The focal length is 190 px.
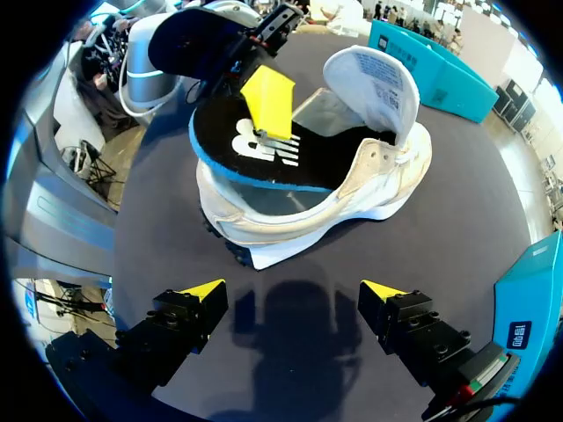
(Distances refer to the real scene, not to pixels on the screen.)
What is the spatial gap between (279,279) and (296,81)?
0.372m

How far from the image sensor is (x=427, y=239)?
193mm

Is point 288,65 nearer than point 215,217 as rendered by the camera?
No

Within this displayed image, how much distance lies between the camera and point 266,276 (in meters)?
0.186

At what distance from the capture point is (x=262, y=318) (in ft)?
0.558

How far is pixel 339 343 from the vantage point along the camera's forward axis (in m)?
0.158

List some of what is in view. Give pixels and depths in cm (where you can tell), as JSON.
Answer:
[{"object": "raised tongue", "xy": [374, 79], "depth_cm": 8.7}, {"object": "white shoe", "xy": [352, 199]}, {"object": "black insole", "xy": [264, 159]}]

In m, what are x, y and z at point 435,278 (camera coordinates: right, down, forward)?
(0.179, 0.079, 0.175)

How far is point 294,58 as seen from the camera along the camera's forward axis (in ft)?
1.205

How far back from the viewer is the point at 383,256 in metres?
0.189

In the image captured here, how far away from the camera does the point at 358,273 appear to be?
0.184 metres

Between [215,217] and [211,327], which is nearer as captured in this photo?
[211,327]

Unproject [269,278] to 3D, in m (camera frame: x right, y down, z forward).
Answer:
(-0.025, 0.065, 0.185)

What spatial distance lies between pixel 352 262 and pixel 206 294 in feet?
0.500

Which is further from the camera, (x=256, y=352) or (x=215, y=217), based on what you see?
(x=256, y=352)

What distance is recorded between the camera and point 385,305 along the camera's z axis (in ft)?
0.241

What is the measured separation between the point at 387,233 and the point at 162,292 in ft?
0.947

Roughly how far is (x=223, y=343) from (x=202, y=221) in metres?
0.148
